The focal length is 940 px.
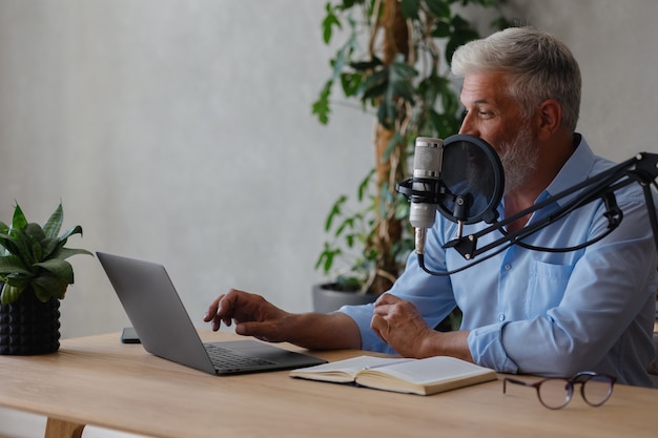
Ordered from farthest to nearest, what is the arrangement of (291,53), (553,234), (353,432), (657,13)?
(291,53), (657,13), (553,234), (353,432)

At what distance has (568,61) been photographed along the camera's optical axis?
1.99 m

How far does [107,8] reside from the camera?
458cm

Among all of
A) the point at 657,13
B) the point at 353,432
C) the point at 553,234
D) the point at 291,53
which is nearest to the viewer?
the point at 353,432

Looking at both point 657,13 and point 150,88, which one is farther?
point 150,88

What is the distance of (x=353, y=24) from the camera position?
147 inches

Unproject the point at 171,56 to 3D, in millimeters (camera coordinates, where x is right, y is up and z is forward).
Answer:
(-741, 768, 4418)

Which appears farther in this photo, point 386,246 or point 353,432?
point 386,246

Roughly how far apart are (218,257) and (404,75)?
56.3 inches

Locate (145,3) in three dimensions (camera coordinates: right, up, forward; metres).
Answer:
(-0.87, 1.03, 4.46)

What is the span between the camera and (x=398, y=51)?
11.9 ft

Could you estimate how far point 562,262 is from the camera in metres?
1.88

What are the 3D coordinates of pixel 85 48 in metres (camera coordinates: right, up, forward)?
(-1.21, 0.85, 4.66)

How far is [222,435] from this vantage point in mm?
1216

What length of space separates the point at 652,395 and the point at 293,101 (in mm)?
2838

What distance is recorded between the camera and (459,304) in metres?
2.10

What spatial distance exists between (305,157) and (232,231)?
52 centimetres

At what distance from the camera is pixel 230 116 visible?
430 centimetres

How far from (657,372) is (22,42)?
12.2 feet

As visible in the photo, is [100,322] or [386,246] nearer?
[386,246]

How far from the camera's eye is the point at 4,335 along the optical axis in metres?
1.77

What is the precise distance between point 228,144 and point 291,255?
0.60m

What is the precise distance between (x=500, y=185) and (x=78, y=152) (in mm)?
3569
